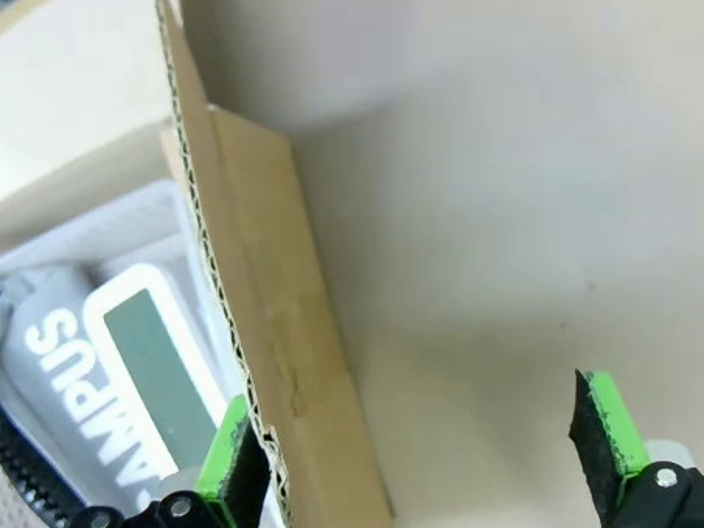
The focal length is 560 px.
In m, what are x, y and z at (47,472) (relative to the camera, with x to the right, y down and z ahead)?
(-0.187, 0.125, 0.294)

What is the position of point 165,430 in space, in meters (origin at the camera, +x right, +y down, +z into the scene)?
(-0.106, 0.093, 0.299)

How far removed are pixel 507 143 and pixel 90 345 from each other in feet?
0.885

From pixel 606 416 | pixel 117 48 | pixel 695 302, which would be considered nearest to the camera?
pixel 606 416

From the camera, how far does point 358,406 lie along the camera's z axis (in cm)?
33.0

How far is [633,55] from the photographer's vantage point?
28.3cm

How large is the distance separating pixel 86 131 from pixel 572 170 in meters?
0.256

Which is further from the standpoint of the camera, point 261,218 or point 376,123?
point 376,123

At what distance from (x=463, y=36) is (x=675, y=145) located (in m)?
0.138

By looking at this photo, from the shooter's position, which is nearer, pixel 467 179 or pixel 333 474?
pixel 333 474

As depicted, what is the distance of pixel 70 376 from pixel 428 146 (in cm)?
25.5

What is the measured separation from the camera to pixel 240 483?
118 millimetres

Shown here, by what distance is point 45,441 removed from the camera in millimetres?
307

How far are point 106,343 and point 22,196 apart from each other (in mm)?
96

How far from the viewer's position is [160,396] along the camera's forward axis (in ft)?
0.982

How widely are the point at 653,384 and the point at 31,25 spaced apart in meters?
0.406

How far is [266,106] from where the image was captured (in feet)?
1.125

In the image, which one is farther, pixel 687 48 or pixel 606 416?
pixel 687 48

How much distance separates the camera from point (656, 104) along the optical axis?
0.922 feet

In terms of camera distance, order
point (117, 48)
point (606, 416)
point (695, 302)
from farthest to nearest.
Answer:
1. point (695, 302)
2. point (117, 48)
3. point (606, 416)

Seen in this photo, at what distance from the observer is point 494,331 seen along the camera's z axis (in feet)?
1.026

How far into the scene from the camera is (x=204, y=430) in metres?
0.295

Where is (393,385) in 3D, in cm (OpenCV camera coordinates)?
(2.4, 7.2, 33.0)
